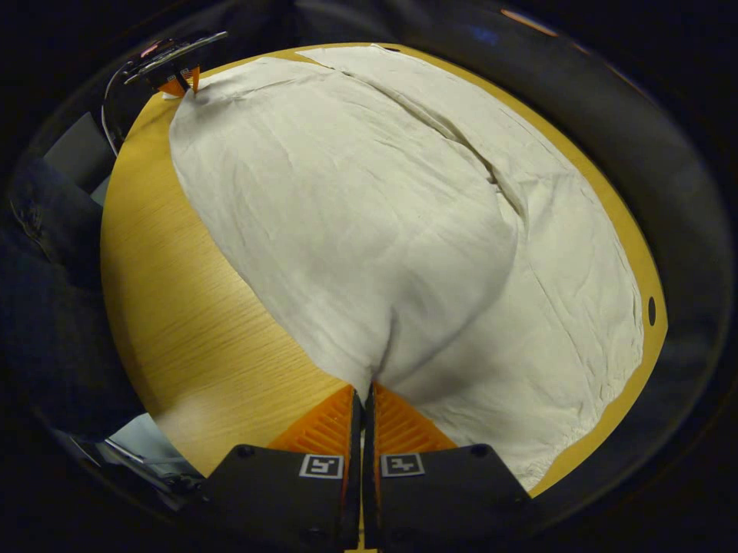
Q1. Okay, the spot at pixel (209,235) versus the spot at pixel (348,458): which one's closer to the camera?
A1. The spot at pixel (348,458).

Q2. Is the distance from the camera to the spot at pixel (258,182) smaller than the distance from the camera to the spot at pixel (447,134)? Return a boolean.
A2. true

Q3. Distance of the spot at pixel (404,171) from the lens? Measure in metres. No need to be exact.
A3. The camera is 0.19 m from the spot at pixel (404,171).

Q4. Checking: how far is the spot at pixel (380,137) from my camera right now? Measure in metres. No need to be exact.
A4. 0.20 m from the camera.

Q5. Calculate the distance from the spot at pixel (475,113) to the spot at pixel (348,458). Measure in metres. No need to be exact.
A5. approx 0.39 m

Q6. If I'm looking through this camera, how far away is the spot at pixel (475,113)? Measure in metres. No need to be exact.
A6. The depth is 0.23 m.

